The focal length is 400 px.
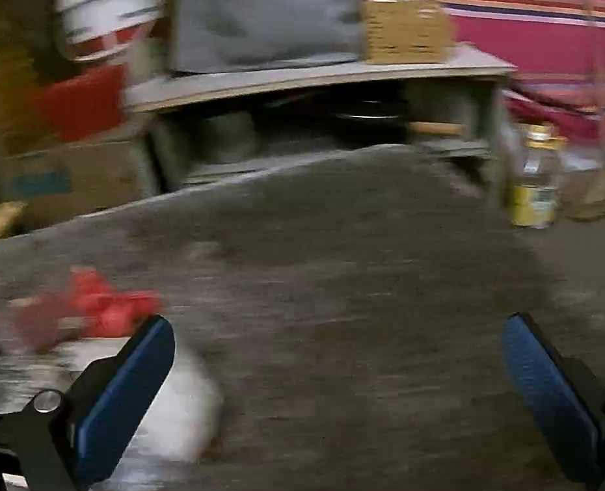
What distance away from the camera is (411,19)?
26.92 inches

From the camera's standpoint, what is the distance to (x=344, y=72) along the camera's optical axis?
0.720 m

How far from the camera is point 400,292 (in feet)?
0.976

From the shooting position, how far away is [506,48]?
1004 millimetres

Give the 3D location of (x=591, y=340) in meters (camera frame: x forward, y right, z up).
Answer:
(0.215, 0.192, -0.070)

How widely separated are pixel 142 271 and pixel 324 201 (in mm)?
200

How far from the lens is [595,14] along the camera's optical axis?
0.900 meters

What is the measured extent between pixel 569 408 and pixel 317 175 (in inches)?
16.64

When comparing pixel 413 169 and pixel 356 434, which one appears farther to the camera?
pixel 413 169

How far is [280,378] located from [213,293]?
0.109 metres

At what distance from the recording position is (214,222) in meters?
0.423

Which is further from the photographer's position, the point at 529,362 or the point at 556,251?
the point at 556,251

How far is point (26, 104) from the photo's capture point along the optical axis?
79.5 centimetres

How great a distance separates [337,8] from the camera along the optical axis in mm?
714

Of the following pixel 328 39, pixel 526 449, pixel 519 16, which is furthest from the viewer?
pixel 519 16

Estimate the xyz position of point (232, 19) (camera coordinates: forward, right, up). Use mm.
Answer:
(776, -164, 492)

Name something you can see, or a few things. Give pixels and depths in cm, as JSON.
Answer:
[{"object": "crumpled white paper", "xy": [179, 416], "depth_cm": 20.3}, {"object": "red wrapper", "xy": [108, 302], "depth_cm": 28.9}, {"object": "dark table", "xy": [349, 285], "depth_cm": 31.5}, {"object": "yellow-labelled bottle", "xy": [534, 183], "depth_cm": 100.5}, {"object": "low shelf", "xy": [321, 77], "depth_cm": 71.8}]

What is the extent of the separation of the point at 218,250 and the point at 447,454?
27.3cm
